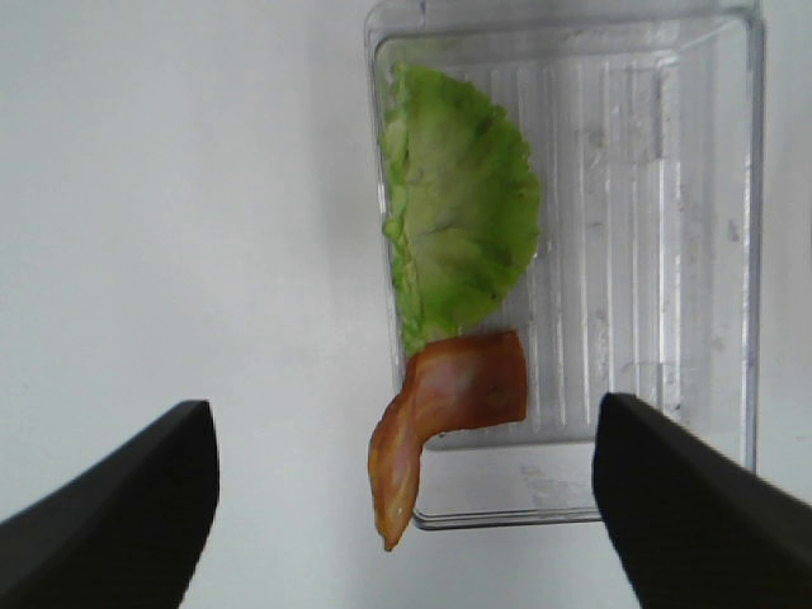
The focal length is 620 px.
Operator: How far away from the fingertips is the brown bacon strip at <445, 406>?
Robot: 164 millimeters
